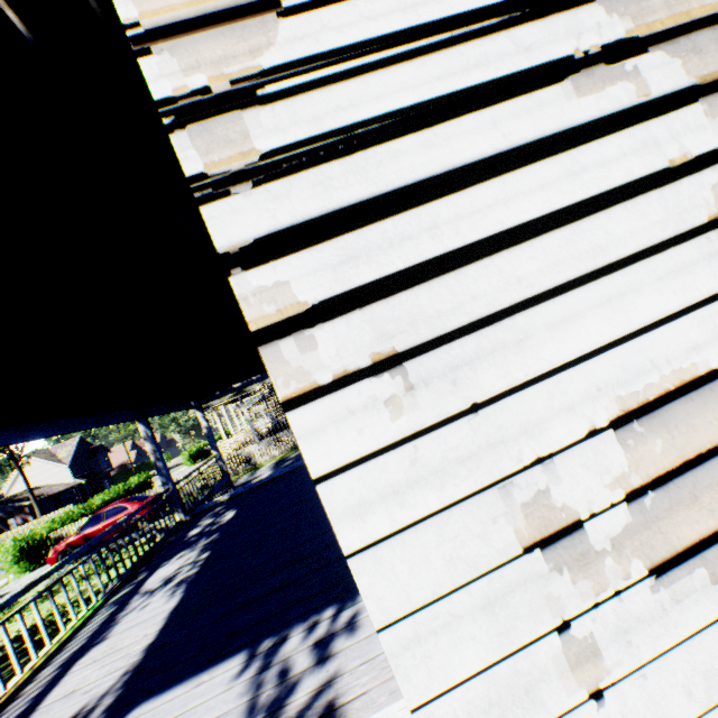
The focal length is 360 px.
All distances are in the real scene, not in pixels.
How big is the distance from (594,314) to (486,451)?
0.58 m

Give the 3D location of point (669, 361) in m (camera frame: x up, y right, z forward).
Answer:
(-0.01, 1.03, 1.20)

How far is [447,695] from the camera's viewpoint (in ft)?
3.40

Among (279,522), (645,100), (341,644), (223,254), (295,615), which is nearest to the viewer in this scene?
(223,254)

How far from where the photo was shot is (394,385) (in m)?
1.08

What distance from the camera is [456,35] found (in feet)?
3.90

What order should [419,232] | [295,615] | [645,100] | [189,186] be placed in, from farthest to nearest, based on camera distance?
[295,615], [189,186], [645,100], [419,232]

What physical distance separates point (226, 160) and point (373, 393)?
2.69ft

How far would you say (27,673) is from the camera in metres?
4.75

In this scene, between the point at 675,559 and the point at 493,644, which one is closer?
the point at 493,644

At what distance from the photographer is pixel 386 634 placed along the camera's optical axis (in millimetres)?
1029

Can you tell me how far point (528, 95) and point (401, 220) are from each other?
0.63 metres

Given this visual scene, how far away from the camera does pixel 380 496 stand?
1.06 m

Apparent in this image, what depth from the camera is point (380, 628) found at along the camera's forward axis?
103 centimetres

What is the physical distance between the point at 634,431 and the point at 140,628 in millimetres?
6367

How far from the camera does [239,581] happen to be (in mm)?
5043

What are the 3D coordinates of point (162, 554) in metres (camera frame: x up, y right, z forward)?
(-4.32, -4.34, 7.91)

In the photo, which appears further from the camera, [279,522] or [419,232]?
[279,522]

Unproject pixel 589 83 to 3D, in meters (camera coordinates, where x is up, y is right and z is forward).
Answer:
(0.95, 0.79, 1.23)

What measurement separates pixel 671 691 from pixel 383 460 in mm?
1162

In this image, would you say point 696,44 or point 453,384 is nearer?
point 453,384

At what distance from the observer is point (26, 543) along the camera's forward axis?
18.5 meters

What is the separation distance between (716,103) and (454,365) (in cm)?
137
